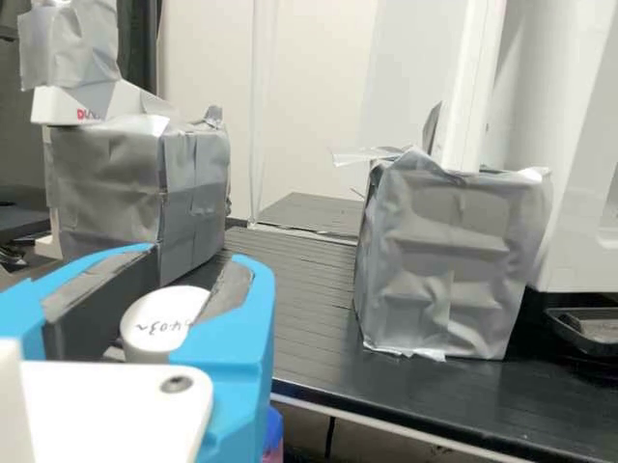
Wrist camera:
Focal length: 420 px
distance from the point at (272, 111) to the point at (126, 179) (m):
0.863
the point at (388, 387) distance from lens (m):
0.225
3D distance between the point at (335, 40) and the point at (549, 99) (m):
0.851
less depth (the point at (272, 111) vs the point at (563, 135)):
point at (563, 135)
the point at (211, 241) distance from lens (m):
0.372
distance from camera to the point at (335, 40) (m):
1.020
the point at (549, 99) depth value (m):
0.263
